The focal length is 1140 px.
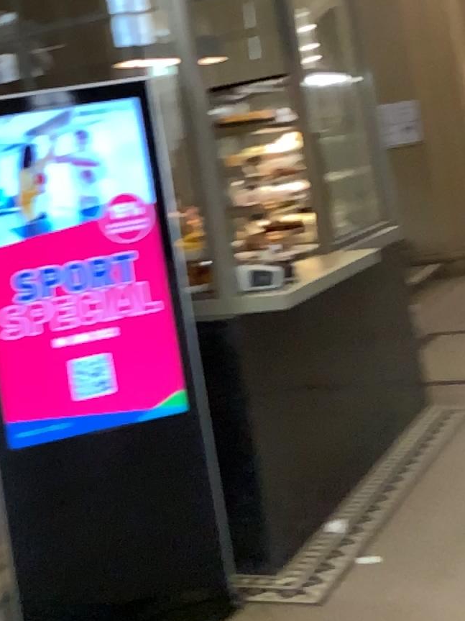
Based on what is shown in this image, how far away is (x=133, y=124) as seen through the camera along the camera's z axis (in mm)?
3887

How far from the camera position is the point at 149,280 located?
3.94 meters

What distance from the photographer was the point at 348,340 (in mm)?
4960

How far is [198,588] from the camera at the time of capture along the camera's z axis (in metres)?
4.07

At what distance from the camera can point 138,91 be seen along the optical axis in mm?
3920

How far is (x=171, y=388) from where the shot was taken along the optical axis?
4006 mm

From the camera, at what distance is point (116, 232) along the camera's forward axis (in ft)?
12.7
